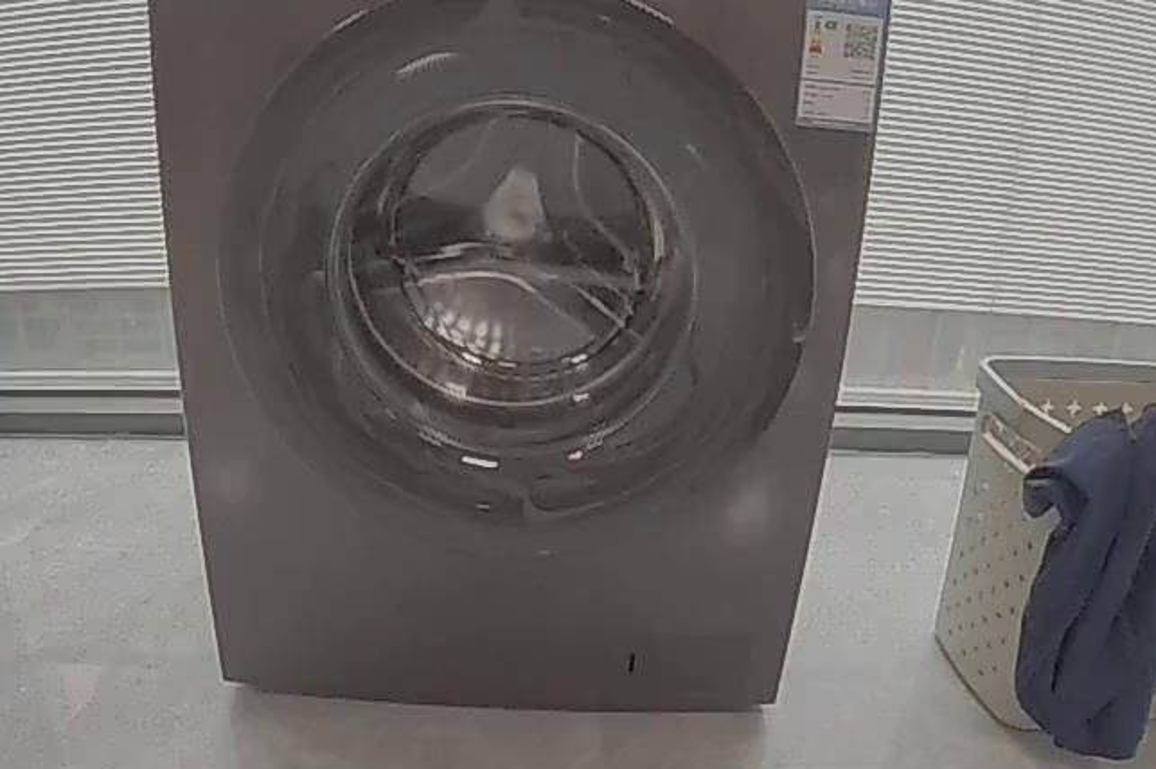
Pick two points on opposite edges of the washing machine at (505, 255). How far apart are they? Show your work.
Actual span ≈ 57.6 cm
Endpoints: (168, 248), (856, 264)
Span in the image = √((856 − 168)² + (264 − 248)²) = 688 px
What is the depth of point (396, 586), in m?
0.897
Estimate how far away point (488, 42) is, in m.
0.678
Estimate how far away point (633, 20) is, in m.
0.662
